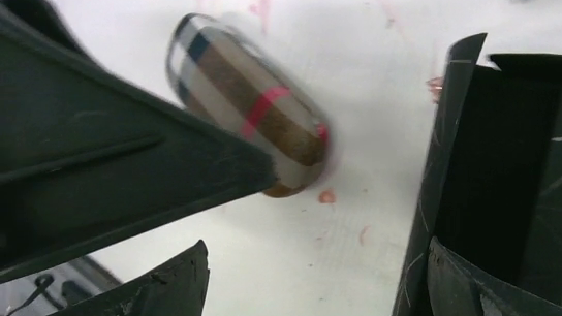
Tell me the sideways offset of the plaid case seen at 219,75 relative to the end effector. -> Just about 0.064 meters to the left.
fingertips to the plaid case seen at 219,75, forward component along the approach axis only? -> Approximately 0.141 meters.
